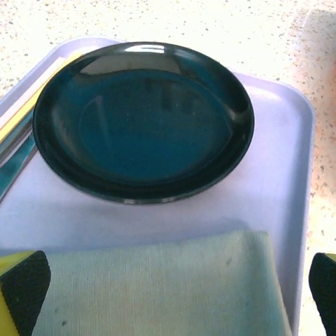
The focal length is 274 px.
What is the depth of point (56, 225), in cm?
15.9
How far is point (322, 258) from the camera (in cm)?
8.5
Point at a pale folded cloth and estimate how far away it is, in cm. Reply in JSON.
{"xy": [162, 287], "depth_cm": 12.7}
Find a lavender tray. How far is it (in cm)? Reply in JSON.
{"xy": [287, 176], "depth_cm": 18.7}
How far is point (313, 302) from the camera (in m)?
0.146
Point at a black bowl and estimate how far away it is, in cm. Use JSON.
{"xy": [143, 119], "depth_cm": 19.9}
